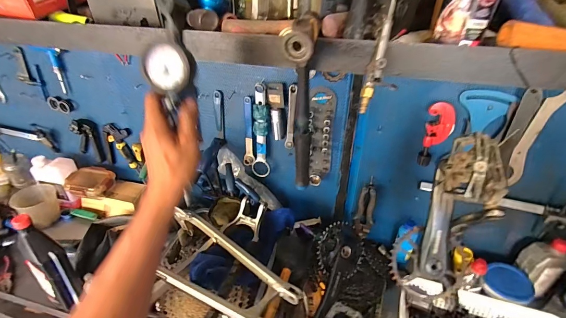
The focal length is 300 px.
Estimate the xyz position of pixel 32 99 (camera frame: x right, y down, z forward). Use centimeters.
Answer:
(-80.9, -19.2, 97.2)

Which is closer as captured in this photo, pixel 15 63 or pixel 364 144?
pixel 364 144

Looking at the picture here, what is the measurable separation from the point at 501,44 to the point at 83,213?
1203 mm

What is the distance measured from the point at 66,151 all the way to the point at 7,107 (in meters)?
0.234

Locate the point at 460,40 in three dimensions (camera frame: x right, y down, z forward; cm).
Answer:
(24.0, -16.0, 40.7)

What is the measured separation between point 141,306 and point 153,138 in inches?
7.99

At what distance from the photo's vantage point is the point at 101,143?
974mm

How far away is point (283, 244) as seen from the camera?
0.785 meters

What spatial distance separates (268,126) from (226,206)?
272 millimetres

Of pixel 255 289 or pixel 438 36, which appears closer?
pixel 438 36

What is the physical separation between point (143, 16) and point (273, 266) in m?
0.610

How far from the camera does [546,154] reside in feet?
2.159

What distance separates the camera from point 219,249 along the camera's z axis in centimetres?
71.8

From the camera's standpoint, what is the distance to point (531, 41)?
38.7 centimetres

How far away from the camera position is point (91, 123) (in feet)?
3.101

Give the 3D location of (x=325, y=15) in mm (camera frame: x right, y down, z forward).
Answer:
(74, -249, 523)

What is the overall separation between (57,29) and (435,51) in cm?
67.9

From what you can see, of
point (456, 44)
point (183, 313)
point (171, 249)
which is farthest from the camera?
point (171, 249)

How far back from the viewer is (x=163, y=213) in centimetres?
37.6

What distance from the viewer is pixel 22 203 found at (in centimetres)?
90.2

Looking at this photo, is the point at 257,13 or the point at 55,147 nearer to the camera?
the point at 257,13

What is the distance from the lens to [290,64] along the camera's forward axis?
1.665 ft

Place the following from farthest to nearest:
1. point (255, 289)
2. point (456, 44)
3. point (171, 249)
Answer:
point (171, 249) > point (255, 289) > point (456, 44)
